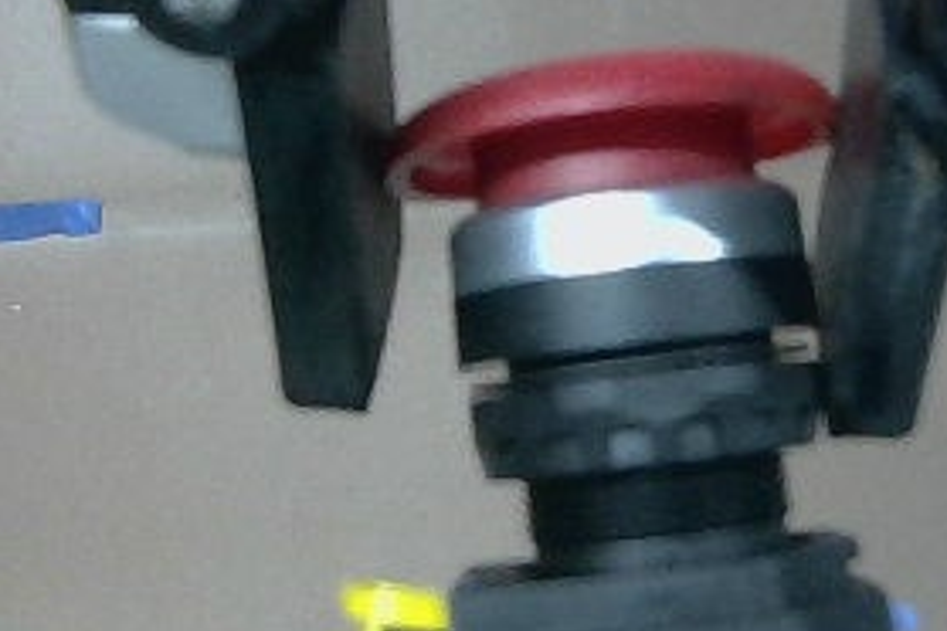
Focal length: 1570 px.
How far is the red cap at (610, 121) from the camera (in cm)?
11.9
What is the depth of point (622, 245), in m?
0.119
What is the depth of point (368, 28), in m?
0.120
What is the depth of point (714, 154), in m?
0.125
